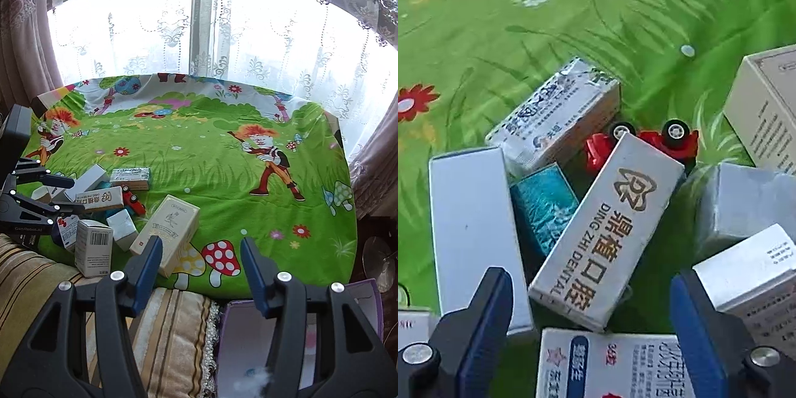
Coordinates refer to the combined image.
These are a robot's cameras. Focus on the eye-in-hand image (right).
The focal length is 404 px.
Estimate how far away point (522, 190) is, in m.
0.181
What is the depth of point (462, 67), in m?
0.261
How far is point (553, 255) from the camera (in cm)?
14.6
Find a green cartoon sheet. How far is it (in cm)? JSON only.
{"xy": [465, 33], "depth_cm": 27.9}
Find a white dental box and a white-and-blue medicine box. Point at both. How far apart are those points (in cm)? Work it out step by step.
White dental box: pixel (606, 226), depth ≈ 15.3 cm
White-and-blue medicine box: pixel (619, 383), depth ≈ 13.2 cm
Gap in the image plane ≈ 5.6 cm
Depth gap = 15.3 − 13.2 = 2.1 cm
Total distance = √(gap in the image plane² + depth gap²) = √(5.6² + 2.1²) = 6.0 cm
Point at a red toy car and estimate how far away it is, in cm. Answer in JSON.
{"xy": [649, 138], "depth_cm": 18.7}
